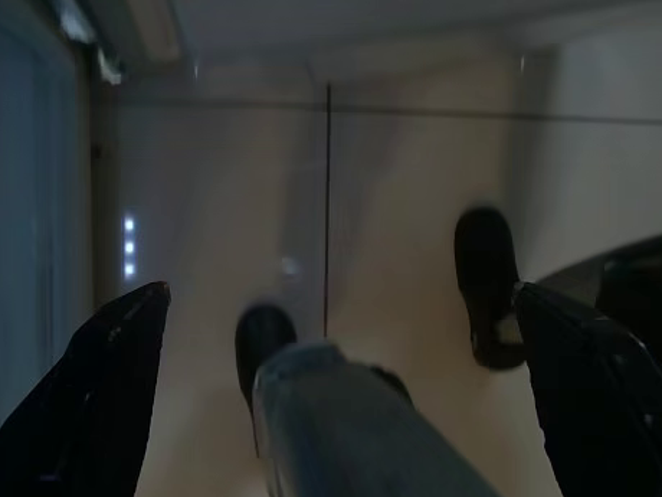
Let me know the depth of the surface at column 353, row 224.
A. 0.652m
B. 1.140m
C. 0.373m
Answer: A
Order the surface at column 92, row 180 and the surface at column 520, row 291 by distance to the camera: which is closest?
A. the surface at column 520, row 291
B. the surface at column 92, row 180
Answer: A
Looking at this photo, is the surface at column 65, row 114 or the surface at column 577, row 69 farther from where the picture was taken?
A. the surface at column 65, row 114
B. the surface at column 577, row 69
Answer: B
